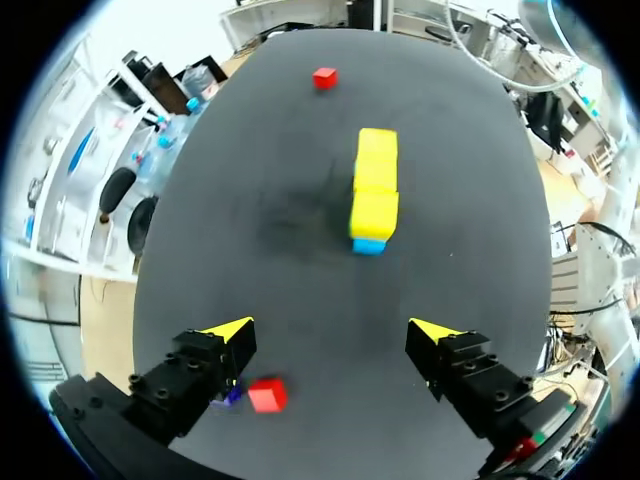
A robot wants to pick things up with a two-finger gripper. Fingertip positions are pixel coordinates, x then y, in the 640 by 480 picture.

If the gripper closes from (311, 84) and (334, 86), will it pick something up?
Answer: Yes

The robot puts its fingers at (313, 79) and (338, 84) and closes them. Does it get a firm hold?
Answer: Yes

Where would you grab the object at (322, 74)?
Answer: [[309, 79], [341, 86]]

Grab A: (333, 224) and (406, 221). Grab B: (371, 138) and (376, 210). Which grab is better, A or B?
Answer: A

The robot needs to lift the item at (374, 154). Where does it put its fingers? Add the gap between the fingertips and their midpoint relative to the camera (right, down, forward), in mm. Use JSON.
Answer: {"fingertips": [[341, 188], [401, 195]], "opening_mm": 54, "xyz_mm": [37, -47, 180]}

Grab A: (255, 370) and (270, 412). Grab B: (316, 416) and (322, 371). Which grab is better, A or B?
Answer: A

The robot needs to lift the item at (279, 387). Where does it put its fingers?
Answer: [[274, 413], [278, 371]]

